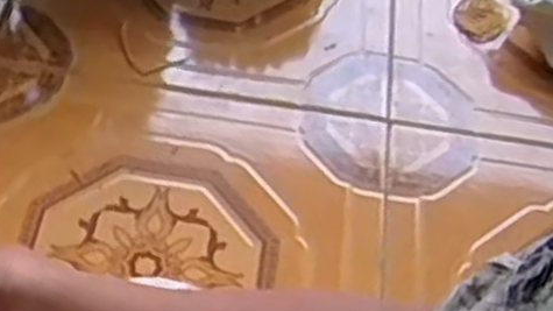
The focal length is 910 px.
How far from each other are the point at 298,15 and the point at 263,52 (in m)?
0.060

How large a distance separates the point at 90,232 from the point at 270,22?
13.13 inches

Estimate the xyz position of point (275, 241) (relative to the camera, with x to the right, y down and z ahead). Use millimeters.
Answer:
(-1, 73, 783)

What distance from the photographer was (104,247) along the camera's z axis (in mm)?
762

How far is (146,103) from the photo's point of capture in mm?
871

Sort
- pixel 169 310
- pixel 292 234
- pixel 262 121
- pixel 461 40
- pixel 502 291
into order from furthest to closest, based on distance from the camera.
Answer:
pixel 461 40 → pixel 262 121 → pixel 292 234 → pixel 169 310 → pixel 502 291

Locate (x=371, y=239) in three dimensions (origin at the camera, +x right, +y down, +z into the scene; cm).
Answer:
(8.2, 7.2, 79.6)

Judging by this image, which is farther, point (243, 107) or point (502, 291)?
point (243, 107)

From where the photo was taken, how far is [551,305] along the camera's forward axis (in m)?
0.357

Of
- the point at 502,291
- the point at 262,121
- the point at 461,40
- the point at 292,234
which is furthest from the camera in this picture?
the point at 461,40

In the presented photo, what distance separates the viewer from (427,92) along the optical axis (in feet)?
2.973

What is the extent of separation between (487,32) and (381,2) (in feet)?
0.377

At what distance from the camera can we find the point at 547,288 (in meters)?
0.363

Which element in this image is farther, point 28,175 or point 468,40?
point 468,40

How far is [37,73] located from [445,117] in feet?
1.303

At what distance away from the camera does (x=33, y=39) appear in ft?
2.968

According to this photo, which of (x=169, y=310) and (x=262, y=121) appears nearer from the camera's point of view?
(x=169, y=310)

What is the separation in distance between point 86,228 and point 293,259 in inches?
7.00

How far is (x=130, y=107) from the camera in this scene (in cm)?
86.1

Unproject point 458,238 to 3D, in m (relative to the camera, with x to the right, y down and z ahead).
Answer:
(0.159, 0.072, 0.812)

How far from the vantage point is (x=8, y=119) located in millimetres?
837

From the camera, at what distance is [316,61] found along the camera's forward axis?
929 mm

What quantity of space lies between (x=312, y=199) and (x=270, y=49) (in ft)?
0.723
